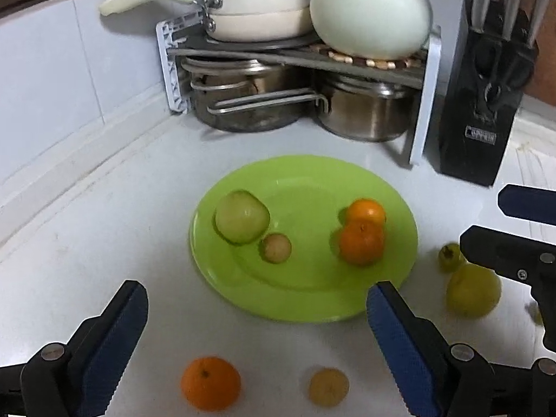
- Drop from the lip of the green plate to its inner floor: 1.5 cm
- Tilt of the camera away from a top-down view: 48°
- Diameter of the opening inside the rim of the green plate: 19.8 cm
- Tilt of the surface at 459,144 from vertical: 9°
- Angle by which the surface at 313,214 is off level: 0°
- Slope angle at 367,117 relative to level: 87°
